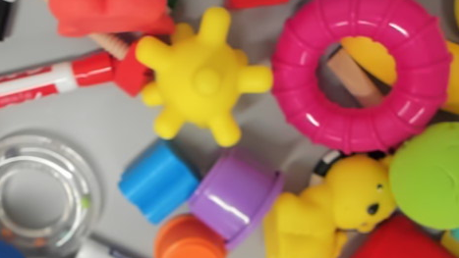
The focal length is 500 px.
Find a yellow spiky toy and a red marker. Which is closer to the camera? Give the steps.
Yellow spiky toy: pixel (203, 75), depth ≈ 25.6 cm
Red marker: pixel (16, 88), depth ≈ 29.3 cm
Compare the depths: 25.6 < 29.3
Closer to the camera: yellow spiky toy
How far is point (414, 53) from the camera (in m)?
0.251
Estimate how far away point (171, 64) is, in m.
0.266
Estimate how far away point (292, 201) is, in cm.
30.0
